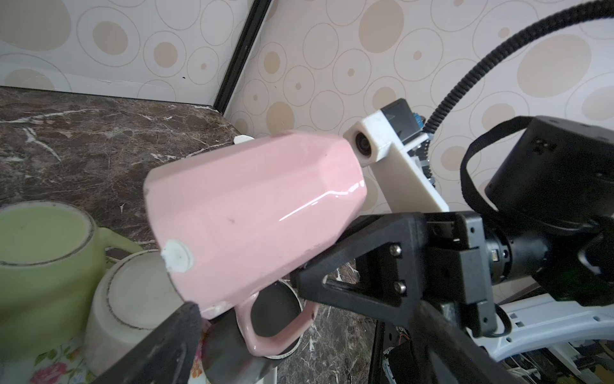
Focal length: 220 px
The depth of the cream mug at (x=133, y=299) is 17 cm.
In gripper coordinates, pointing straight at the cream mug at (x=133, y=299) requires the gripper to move down.
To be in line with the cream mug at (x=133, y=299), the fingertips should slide 14 cm left.
